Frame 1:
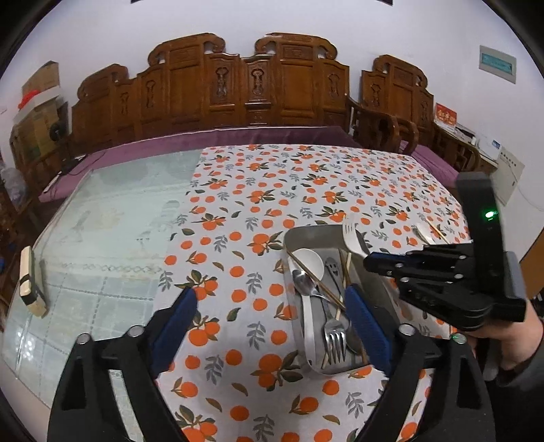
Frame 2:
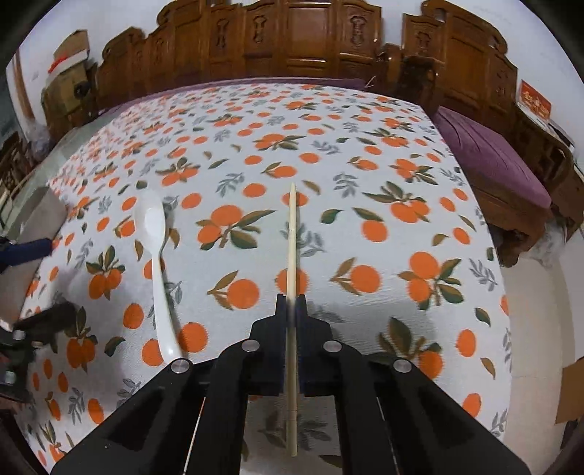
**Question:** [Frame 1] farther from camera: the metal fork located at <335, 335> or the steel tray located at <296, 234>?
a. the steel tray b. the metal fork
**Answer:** a.

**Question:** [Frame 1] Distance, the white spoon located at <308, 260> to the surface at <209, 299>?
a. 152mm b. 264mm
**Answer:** a.

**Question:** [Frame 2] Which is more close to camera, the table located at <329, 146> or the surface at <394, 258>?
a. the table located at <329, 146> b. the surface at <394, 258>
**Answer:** b.

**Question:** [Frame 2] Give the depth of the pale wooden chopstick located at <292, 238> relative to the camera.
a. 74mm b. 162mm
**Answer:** b.

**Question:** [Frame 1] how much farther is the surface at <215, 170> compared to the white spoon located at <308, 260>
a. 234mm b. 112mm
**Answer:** a.

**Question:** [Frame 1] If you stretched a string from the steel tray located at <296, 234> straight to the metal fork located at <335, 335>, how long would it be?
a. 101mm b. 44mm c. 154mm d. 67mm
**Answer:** c.

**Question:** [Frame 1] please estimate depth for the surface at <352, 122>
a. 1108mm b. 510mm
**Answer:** a.

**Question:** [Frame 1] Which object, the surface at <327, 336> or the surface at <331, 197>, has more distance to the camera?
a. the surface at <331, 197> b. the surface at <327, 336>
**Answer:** a.

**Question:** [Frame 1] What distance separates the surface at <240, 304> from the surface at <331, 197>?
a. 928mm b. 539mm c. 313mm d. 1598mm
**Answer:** c.

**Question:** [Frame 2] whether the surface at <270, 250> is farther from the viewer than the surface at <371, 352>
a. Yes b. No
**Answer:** a.

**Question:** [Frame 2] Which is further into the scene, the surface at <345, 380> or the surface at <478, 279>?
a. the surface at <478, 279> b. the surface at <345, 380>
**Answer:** a.

